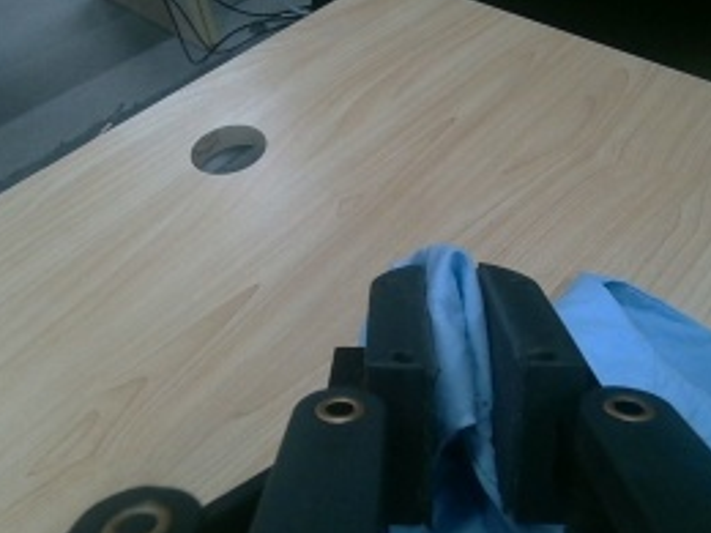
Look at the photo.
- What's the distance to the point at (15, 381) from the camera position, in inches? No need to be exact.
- around 12 in
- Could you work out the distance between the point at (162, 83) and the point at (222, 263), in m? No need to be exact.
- around 1.35 m
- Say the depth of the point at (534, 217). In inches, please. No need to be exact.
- around 13 in
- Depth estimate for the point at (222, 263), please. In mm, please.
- around 328 mm
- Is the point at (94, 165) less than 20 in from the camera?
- yes
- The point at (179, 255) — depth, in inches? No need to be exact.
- around 13 in
